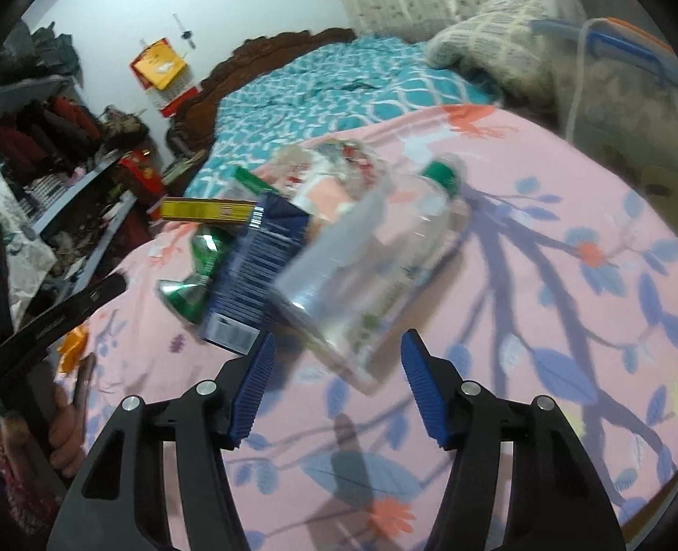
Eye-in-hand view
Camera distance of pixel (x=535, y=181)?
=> Pixel (x=535, y=181) sits about 22.2 cm away.
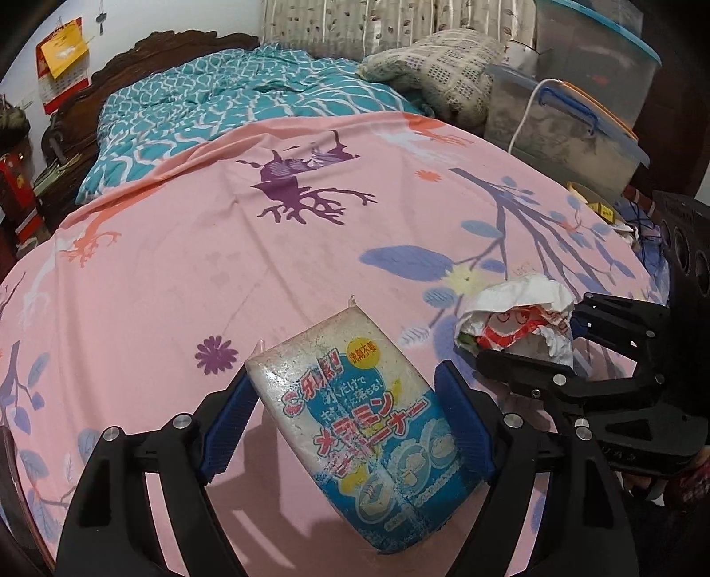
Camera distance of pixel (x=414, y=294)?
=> Pixel (x=414, y=294) sits about 17.9 cm away.
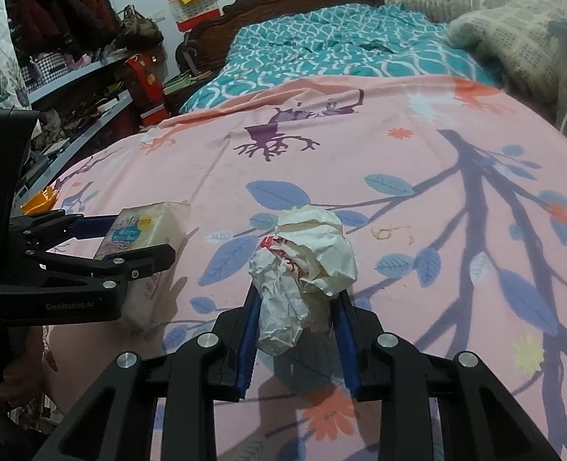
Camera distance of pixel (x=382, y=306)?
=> Pixel (x=382, y=306) sits about 13.9 cm away.
